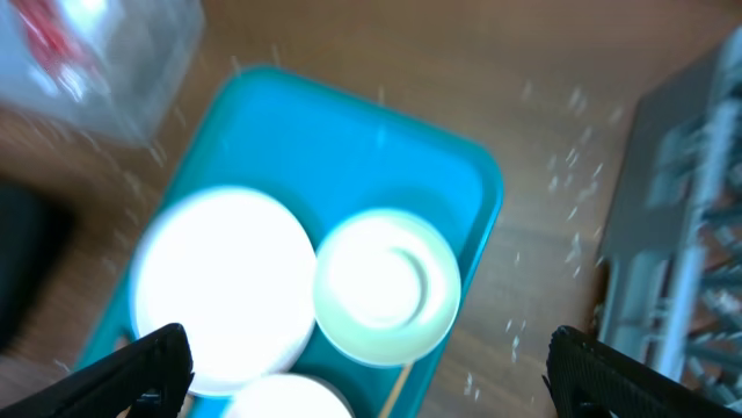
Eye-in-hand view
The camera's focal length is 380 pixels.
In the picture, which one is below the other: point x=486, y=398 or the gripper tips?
point x=486, y=398
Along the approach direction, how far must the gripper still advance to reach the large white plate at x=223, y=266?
235 millimeters
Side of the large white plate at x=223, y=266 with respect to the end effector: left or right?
left
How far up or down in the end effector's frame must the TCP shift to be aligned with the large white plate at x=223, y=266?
down 132 millimeters
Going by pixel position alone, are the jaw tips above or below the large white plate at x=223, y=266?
below
